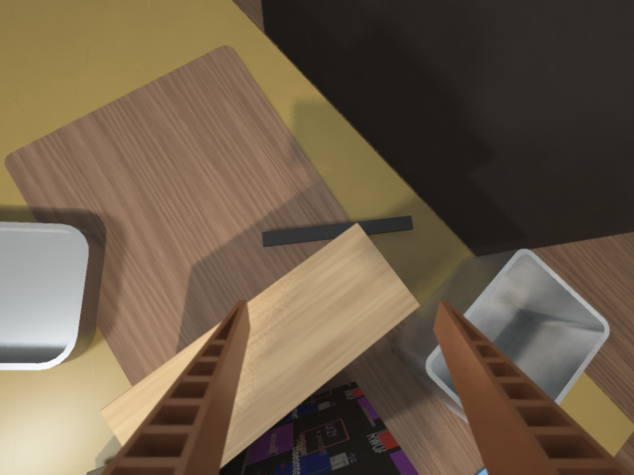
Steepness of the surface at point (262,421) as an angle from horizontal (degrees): 0
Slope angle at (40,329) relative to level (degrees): 0
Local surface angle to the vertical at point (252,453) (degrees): 0
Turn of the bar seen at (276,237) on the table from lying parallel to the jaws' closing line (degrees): 8
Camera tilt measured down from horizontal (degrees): 80
